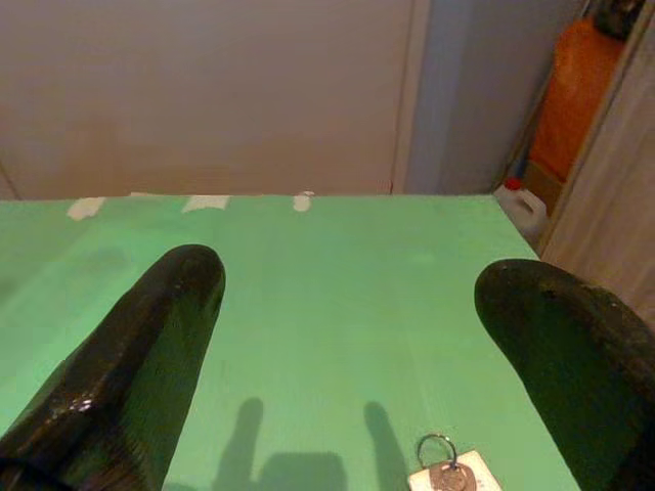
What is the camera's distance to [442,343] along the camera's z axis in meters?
0.319

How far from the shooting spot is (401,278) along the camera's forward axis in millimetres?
381

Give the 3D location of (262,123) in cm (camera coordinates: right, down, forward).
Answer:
(-13.6, -25.8, 87.7)

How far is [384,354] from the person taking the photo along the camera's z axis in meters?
0.310

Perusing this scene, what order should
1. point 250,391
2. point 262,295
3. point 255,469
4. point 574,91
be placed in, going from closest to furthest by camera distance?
point 255,469
point 250,391
point 262,295
point 574,91

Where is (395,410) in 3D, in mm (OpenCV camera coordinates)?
(46, 110, 274)

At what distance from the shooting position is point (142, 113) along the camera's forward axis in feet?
2.726

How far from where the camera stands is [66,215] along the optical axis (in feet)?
1.543

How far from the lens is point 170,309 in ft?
0.239

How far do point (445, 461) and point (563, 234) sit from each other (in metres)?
0.696

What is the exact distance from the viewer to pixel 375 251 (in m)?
0.415

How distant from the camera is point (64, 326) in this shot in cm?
33.5

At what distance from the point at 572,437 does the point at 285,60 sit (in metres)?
0.861

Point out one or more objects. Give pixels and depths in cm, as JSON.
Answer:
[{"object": "keys", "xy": [447, 475], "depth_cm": 23.8}]

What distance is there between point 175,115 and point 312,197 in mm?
500

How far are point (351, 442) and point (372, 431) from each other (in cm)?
1.5

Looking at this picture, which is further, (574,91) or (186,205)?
(574,91)

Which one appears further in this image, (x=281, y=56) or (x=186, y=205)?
(x=281, y=56)
